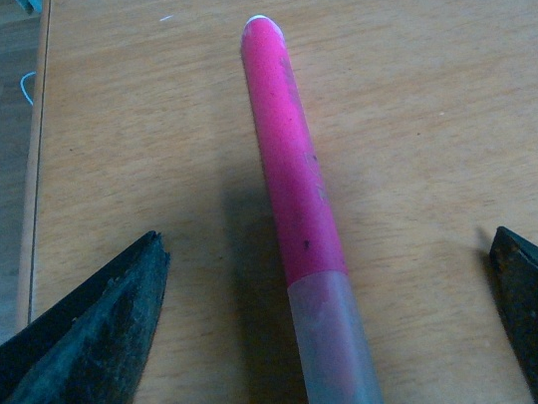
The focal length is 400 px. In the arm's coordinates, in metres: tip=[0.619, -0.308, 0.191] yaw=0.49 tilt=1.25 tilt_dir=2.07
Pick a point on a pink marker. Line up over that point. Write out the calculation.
Pink marker: at (337, 363)
Where the gripper would land: (324, 242)
Offset right in the image ~ 0.000 m
Offset up in the image ~ -0.030 m
Image right, in the arm's axes = (cos(yaw), sin(yaw)) = (cos(0.49), sin(0.49)) = (0.882, 0.471)
Image up, in the arm's axes = (-sin(yaw), cos(yaw)) = (-0.471, 0.882)
Move = offset right * image right + offset up * image up = 0.000 * (0.882, 0.471) + (-0.030) * (-0.471, 0.882) = (0.014, -0.026) m
New position = tip + move = (0.619, -0.308) + (0.014, -0.026) = (0.633, -0.334) m
Length of the move = sqrt(0.014**2 + (-0.026)**2) = 0.030 m
Lined up to begin with (within 0.02 m)? 0.030 >= 0.02, so no
